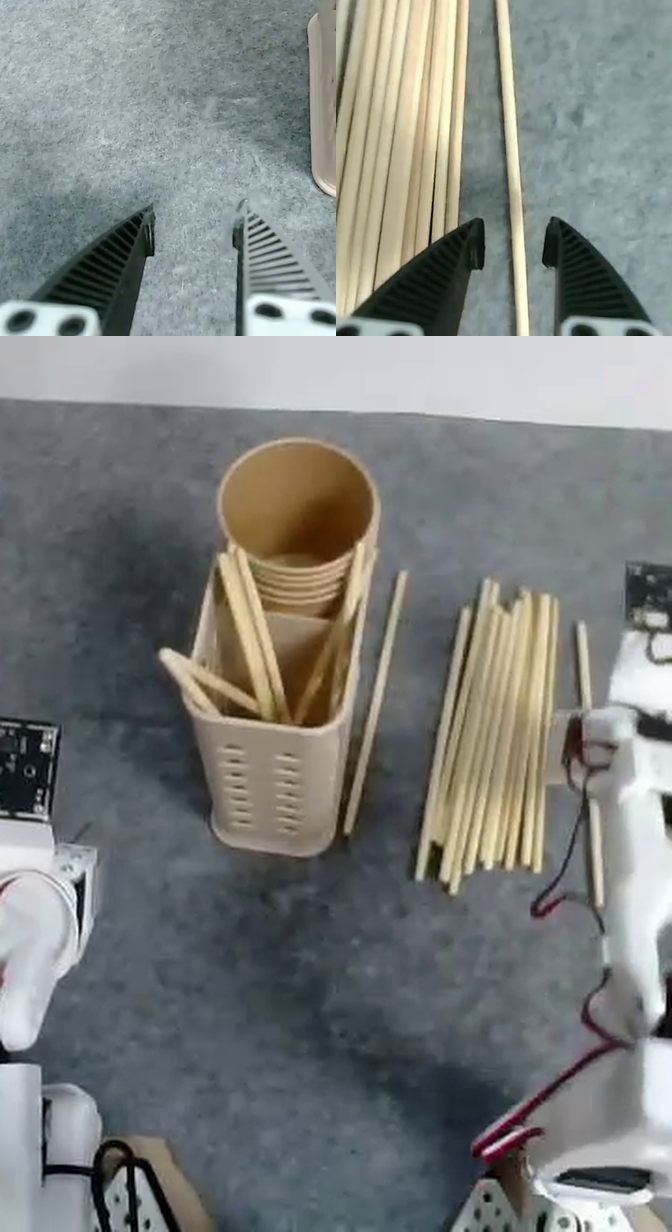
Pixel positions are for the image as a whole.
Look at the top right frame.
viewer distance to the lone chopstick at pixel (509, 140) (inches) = 6
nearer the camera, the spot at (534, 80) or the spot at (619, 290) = spot at (619, 290)
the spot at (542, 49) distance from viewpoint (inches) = 6
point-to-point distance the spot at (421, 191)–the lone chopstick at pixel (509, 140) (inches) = 2
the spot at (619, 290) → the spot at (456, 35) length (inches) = 5
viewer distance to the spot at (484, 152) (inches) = 6
